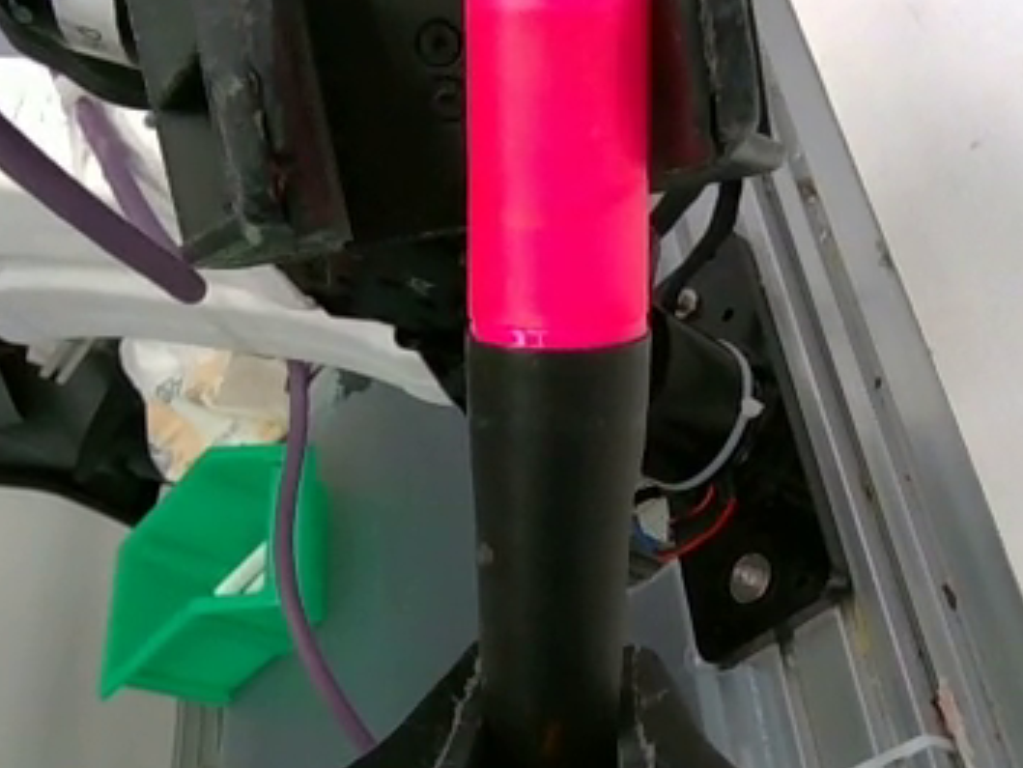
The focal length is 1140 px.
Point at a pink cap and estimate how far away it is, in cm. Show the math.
Location: (557, 4)
Opposite edges: (470, 140), (647, 140)
Size in pixels = 647 - 470 = 177 px
Real size ≈ 1.5 cm
Distance = focal length · real size / size in pixels = 1140 · 1.5 / 177 = 9.7 cm
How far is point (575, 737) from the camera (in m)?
0.11
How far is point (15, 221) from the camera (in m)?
0.36
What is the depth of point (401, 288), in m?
0.30
